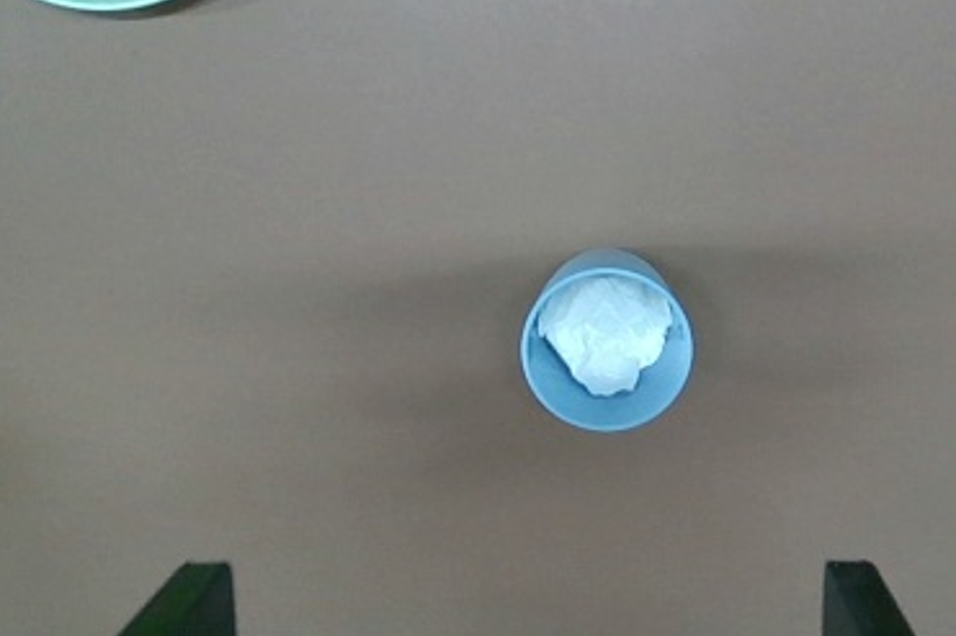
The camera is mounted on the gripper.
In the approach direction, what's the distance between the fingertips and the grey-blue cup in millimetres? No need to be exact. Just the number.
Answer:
346
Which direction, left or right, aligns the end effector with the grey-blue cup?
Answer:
right
